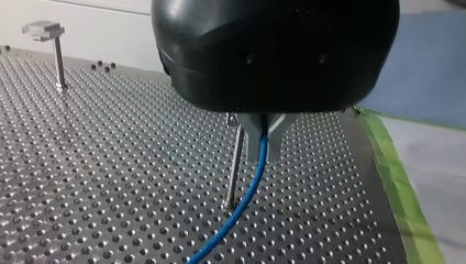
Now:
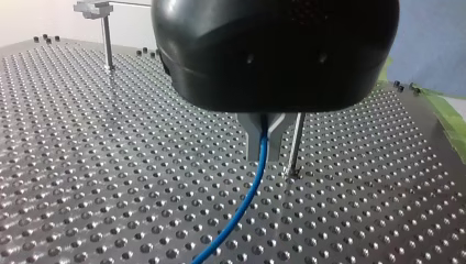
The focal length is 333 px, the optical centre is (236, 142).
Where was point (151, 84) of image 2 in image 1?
[103, 105]
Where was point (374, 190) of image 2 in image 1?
[300, 222]
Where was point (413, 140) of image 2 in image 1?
[344, 166]
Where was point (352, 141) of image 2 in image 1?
[289, 169]
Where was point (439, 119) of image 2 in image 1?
[371, 143]
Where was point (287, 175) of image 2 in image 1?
[226, 208]
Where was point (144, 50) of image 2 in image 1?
[99, 63]
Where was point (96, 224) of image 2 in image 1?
out of view
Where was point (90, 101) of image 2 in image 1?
[39, 127]
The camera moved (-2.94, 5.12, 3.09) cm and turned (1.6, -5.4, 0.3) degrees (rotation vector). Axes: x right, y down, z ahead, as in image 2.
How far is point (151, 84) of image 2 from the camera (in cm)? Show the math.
In image 1: (103, 105)
Lens distortion: small
Without the rotation = (103, 105) rotated by (-1.6, 5.4, -0.3) degrees = (138, 116)
Parallax in y = 116 - 84 = 32 px
Pixels from centre = 116 - 142 = -26 px
Depth = (focal length * move down - pixels from centre * move ahead) / parallax = (333 * 5.12 - (-26) * 3.09) / 32 = (1704.96 - (-80.34)) / 32 = 1785.3 / 32 = 55.8 cm
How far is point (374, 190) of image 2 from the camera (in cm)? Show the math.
In image 1: (300, 222)
Lens distortion: small
Without the rotation = (300, 222) rotated by (-1.6, 5.4, -0.3) degrees = (334, 233)
Parallax in y = 233 - 190 = 43 px
Pixels from centre = 233 - 142 = 91 px
Depth = (focal length * move down - pixels from centre * move ahead) / parallax = (333 * 5.12 - 91 * 3.09) / 43 = (1704.96 - 281.19) / 43 = 1423.77 / 43 = 33.1 cm
